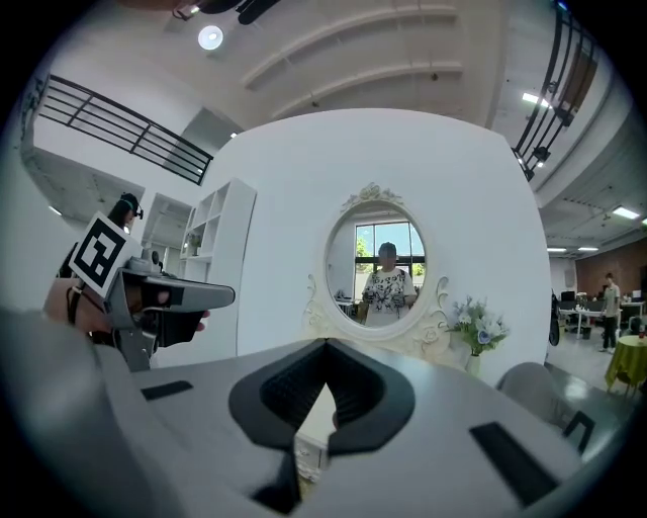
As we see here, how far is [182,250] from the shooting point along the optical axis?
1.391 meters

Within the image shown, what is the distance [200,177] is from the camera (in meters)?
2.413

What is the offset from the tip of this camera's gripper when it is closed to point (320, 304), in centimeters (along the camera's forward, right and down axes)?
(59.0, -0.9, 14.4)

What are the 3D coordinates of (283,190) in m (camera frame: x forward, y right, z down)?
(1.029, -0.295, -0.514)

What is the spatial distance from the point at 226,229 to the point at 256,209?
28.1 cm

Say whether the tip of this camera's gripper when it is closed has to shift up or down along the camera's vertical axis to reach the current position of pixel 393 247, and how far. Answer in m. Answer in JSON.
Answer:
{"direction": "up", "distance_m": 0.115}

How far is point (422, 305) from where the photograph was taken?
513 mm

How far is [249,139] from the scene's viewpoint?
1736 millimetres

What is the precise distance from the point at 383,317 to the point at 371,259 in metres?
0.252

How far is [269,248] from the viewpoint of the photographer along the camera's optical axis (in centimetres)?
97.8

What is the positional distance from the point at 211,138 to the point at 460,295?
509.9 cm

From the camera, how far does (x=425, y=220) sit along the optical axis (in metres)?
0.570

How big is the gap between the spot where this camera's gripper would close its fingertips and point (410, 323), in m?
0.558

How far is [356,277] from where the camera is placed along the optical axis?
677 millimetres

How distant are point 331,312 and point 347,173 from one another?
2.447 ft

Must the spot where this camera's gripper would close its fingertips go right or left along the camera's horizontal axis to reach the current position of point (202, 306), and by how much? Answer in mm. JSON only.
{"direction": "left", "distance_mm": 131}

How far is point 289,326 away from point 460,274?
0.831 m

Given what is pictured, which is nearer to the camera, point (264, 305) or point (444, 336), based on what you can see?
point (444, 336)

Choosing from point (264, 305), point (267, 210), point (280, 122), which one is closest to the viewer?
point (264, 305)

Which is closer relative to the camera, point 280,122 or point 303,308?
point 303,308

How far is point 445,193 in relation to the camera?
548mm

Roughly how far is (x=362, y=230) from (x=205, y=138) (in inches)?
179.73

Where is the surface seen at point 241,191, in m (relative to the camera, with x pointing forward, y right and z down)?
(1.139, -0.705, -0.594)

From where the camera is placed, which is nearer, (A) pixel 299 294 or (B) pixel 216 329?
(A) pixel 299 294

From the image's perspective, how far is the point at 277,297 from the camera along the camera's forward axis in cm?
86.2

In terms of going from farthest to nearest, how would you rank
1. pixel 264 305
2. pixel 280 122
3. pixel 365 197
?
1. pixel 280 122
2. pixel 264 305
3. pixel 365 197

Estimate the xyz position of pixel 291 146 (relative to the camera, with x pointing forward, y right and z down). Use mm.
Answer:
(1138, -285, -1011)
